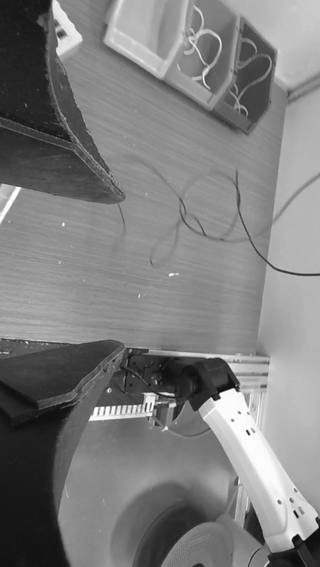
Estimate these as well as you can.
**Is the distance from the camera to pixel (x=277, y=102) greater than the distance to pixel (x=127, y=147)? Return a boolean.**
True

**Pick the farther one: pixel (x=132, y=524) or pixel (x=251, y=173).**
My answer is pixel (x=251, y=173).

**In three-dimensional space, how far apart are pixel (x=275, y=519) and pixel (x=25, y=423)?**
Just about 0.434m.

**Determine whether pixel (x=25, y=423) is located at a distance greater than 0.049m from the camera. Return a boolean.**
True

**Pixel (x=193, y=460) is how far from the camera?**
Estimated at 0.644m.

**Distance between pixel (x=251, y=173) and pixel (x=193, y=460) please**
Just about 0.671m.

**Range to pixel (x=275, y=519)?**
The camera is 0.370m from pixel (x=275, y=519).

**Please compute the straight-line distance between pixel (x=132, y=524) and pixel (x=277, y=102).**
Estimated: 1.019m.

